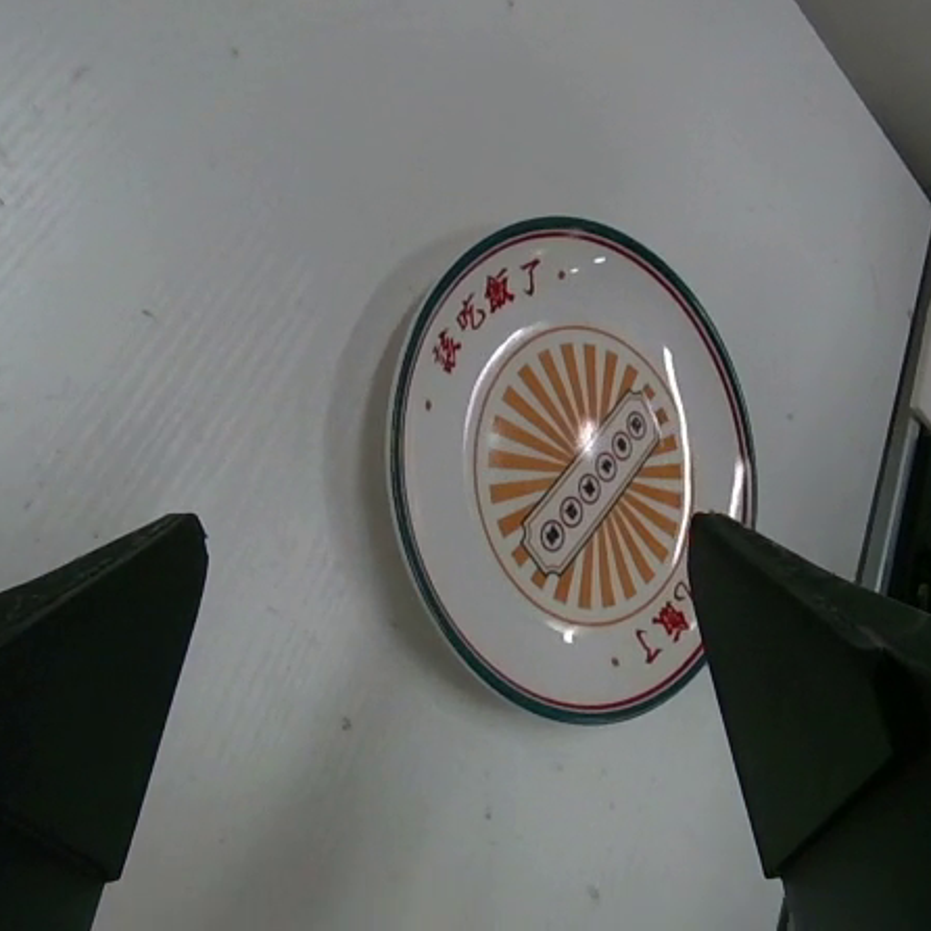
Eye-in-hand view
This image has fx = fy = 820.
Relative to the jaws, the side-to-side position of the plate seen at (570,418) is 1.6 in to the right.
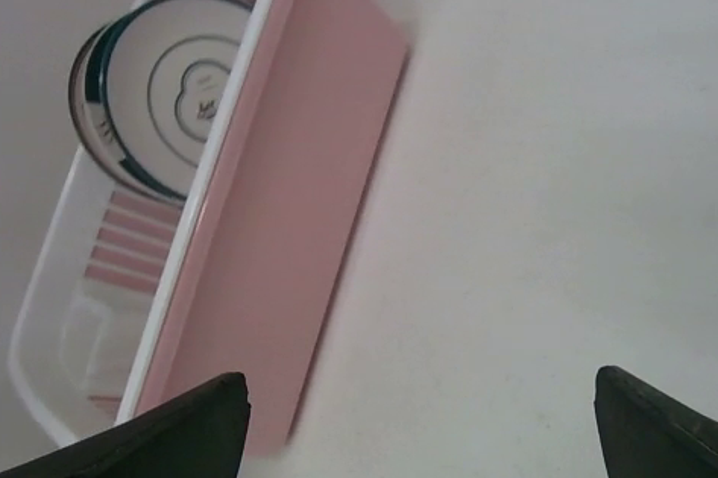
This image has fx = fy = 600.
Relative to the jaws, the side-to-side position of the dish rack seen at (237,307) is 5.5 in to the left.
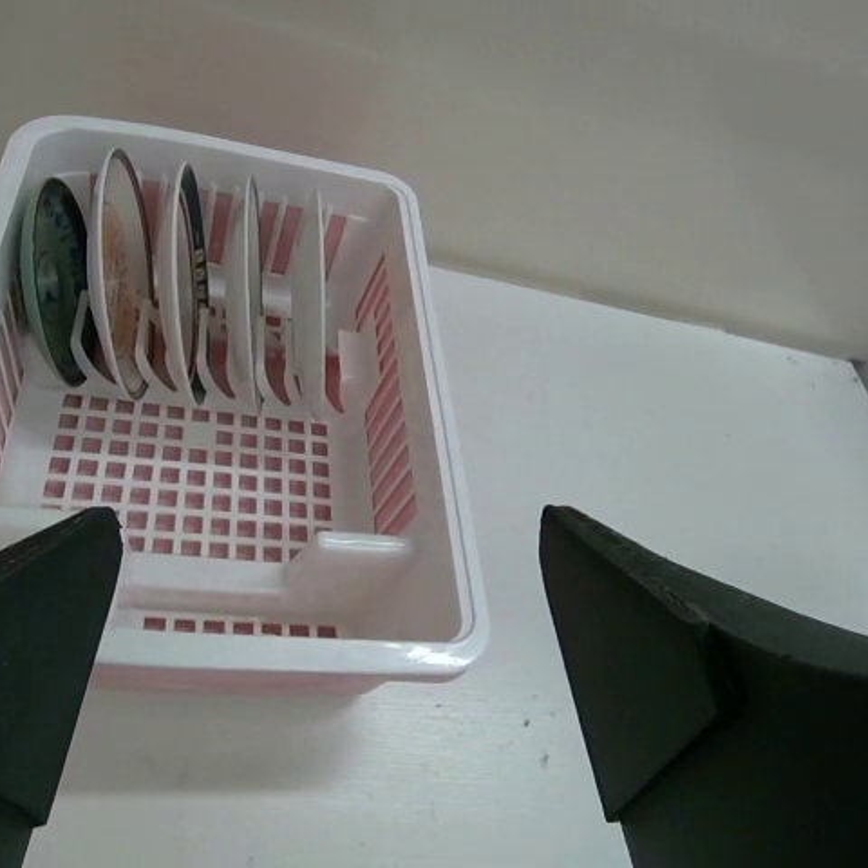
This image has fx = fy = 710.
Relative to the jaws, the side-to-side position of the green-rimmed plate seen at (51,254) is 7.7 in to the left.
